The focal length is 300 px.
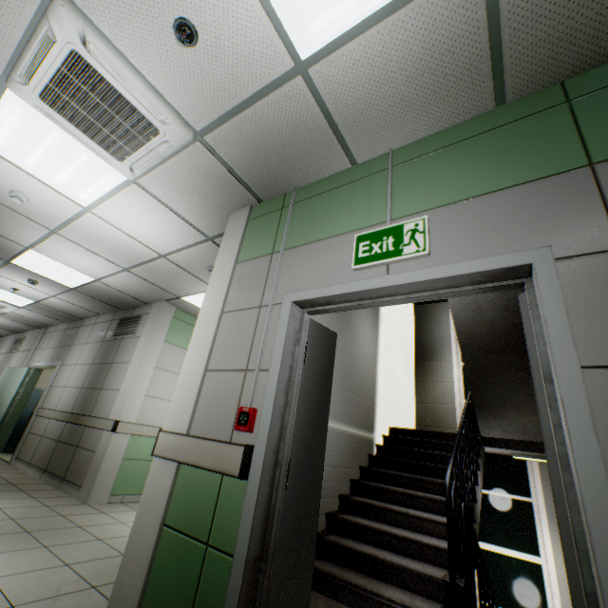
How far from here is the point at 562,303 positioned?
1278 millimetres

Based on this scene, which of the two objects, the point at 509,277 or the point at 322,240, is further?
the point at 322,240

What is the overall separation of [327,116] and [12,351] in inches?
499

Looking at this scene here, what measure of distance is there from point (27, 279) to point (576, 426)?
7.87 m

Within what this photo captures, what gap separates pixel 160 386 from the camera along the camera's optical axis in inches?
218

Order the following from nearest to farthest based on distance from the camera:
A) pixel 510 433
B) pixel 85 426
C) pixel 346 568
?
pixel 346 568 → pixel 510 433 → pixel 85 426

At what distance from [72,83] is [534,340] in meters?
3.31

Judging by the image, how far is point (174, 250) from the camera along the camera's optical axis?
406cm

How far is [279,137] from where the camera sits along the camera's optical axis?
2338 millimetres

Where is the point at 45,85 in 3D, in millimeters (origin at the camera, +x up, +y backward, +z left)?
(1559, -2174, 1851)

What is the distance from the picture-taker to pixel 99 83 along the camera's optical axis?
2.10 m

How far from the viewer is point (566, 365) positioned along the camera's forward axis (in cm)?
118

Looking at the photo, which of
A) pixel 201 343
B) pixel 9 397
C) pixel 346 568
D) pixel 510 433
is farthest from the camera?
pixel 9 397

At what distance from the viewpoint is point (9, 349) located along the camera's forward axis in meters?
10.2

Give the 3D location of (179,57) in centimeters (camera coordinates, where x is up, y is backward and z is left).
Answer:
(157, -193, 79)

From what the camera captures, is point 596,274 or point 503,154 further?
point 503,154

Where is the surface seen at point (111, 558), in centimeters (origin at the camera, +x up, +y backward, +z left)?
(-237, -284, 180)

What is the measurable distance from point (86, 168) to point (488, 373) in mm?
5219

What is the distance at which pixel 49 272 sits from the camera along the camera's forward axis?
5.30 m

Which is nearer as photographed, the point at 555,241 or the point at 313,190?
the point at 555,241

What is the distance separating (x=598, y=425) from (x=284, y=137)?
7.98ft

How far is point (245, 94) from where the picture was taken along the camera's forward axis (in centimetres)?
208

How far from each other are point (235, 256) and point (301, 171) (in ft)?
3.13
